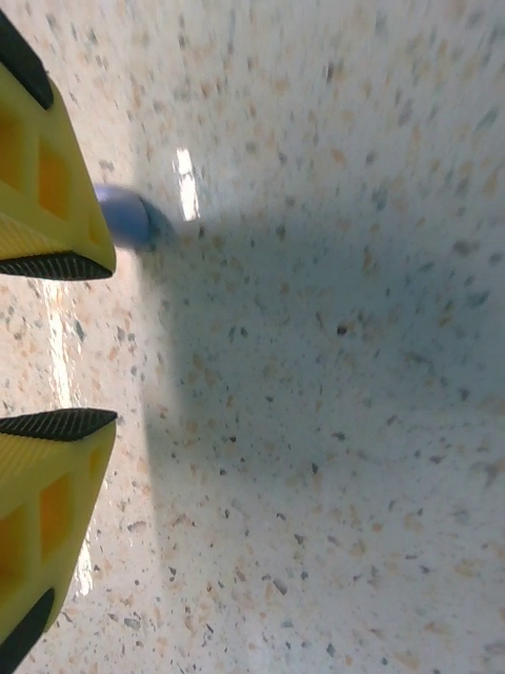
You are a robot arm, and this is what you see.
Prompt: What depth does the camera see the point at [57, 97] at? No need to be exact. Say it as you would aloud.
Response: Six centimetres.

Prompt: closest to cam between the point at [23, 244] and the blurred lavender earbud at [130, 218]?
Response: The point at [23, 244].

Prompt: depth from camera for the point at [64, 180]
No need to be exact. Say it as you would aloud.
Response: Seven centimetres.

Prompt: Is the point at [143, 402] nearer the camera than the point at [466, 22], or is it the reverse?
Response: The point at [466, 22].

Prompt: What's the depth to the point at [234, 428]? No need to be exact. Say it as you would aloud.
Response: Ten centimetres.

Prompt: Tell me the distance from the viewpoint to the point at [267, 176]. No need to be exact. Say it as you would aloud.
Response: Nine centimetres.

